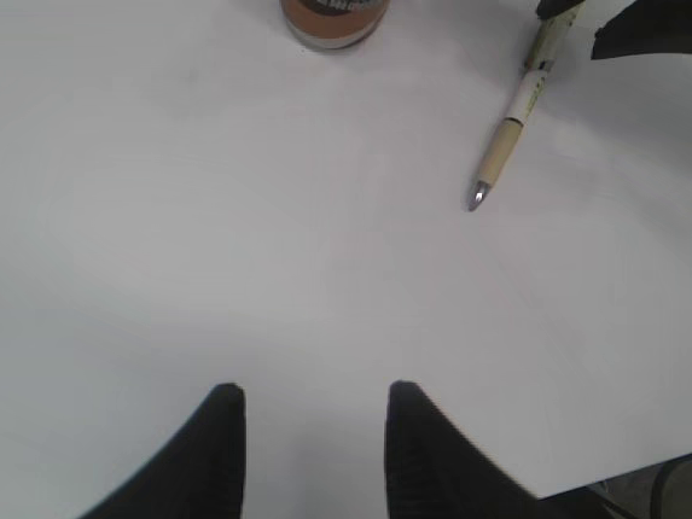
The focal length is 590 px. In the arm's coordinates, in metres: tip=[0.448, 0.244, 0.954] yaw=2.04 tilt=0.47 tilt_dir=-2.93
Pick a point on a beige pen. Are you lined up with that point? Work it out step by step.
Beige pen: pixel (551, 35)
Where the gripper would land: (265, 359)
Gap right in the picture ≈ 0.157 m
Gap up in the picture ≈ 0.181 m
Picture right, in the arm's axes = (cos(yaw), sin(yaw)) = (cos(2.04), sin(2.04)) = (-0.452, 0.892)
Picture up, in the arm's axes = (-sin(yaw), cos(yaw)) = (-0.892, -0.452)
Move = gap right · picture right + gap up · picture up = 0.157 · (-0.452, 0.892) + 0.181 · (-0.892, -0.452) = (-0.232, 0.058) m
New position = tip + move = (0.448, 0.244) + (-0.232, 0.058) = (0.216, 0.302) m
Length of the move = √((-0.232)² + 0.058²) = 0.239 m
Lined up (within 0.02 m)? 0.239 ≥ 0.02, so no
